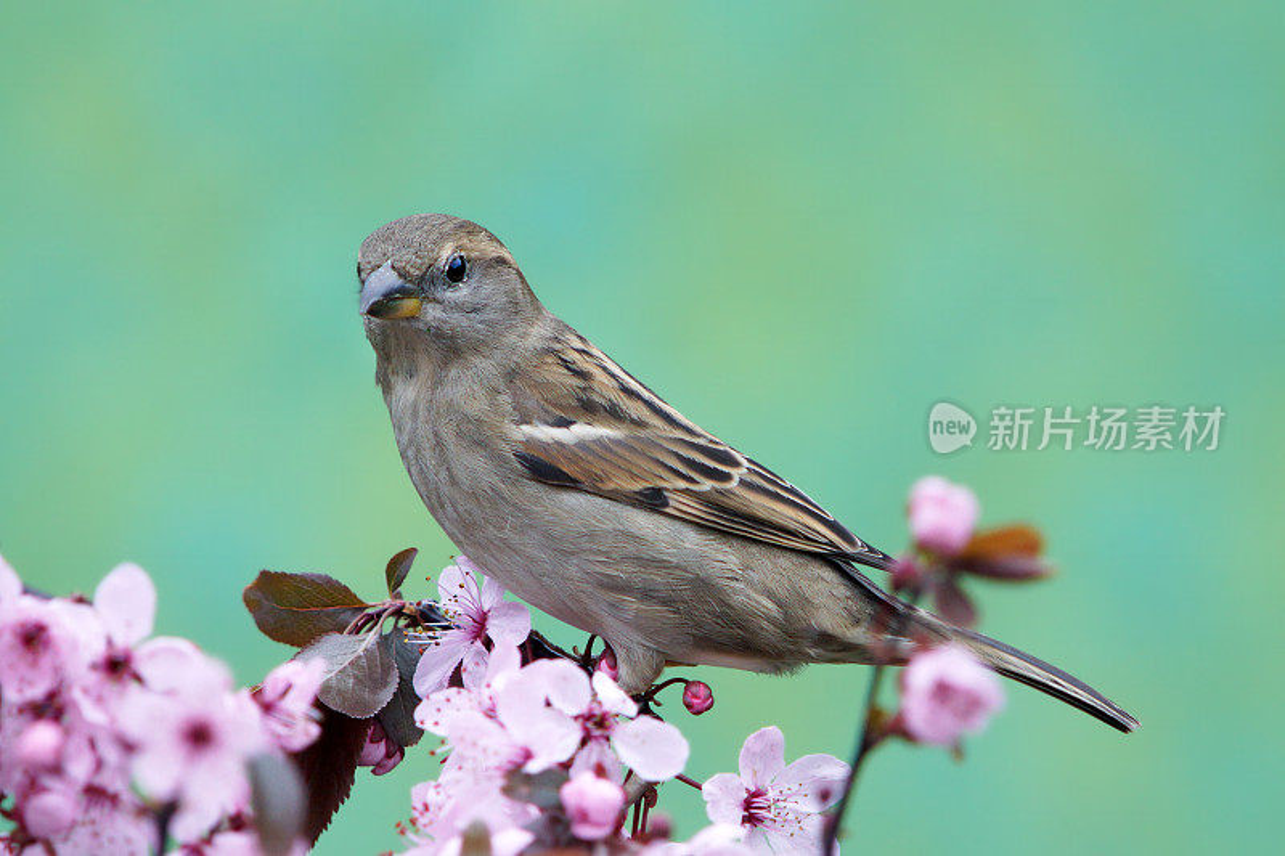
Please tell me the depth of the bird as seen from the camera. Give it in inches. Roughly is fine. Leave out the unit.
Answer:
12
